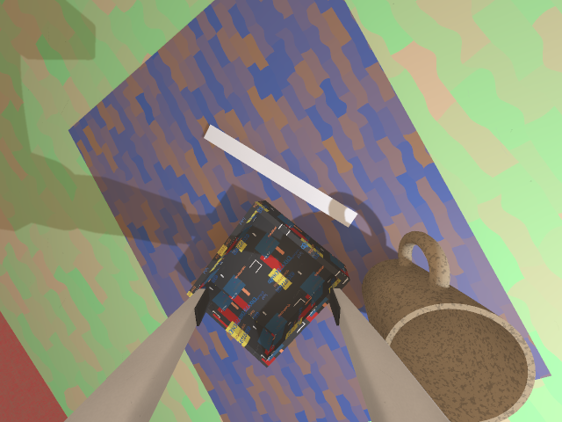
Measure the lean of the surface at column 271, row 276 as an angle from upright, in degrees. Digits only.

90

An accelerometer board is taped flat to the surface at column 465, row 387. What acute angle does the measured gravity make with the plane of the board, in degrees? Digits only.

2

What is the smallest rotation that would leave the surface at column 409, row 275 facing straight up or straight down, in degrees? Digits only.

86

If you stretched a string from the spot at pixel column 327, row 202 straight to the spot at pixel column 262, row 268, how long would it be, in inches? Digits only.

3.8

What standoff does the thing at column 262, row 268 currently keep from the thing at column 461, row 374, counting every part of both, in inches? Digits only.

0.7

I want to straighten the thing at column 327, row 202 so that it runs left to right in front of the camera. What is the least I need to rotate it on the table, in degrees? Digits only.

31

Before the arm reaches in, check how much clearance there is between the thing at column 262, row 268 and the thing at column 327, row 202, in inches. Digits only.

0.9

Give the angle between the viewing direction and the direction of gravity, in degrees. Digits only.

13

